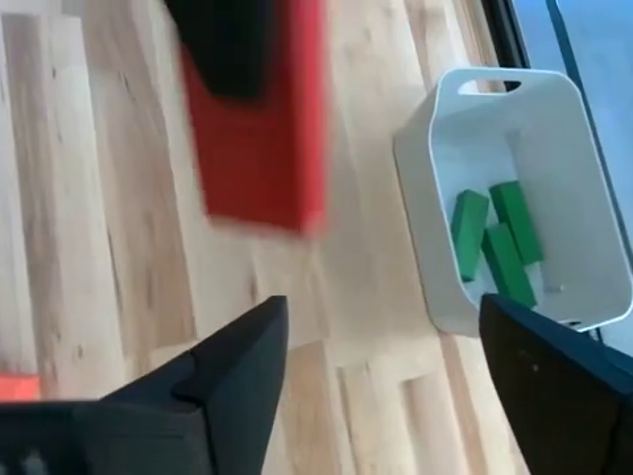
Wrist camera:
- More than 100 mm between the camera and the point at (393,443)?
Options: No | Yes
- Yes
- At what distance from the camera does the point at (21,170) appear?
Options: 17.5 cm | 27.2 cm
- 27.2 cm
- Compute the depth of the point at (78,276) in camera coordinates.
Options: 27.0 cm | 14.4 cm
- 27.0 cm
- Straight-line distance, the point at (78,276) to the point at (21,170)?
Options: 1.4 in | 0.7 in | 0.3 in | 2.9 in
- 2.9 in
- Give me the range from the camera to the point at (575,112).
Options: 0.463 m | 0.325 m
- 0.325 m
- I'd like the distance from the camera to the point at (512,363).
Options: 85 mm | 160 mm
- 85 mm
